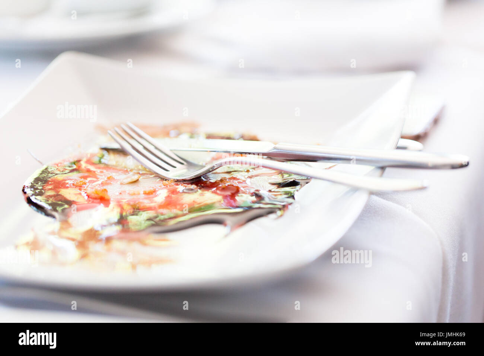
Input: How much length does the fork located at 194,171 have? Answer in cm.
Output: 18.7 centimetres
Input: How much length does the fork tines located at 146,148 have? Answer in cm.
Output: 4.9 centimetres
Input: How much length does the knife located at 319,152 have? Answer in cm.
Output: 20.1 centimetres
